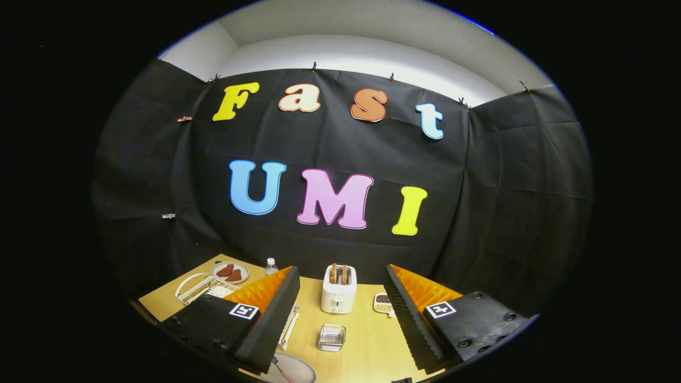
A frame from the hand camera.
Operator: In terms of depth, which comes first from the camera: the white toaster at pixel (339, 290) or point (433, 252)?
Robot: the white toaster at pixel (339, 290)
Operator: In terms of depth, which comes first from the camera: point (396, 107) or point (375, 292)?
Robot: point (375, 292)
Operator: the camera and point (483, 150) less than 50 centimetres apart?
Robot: no
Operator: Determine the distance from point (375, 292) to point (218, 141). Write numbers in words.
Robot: one hundred twenty-six centimetres
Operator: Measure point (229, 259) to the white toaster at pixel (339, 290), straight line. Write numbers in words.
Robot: seventy-one centimetres
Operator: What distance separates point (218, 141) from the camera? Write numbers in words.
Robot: seventy-eight centimetres
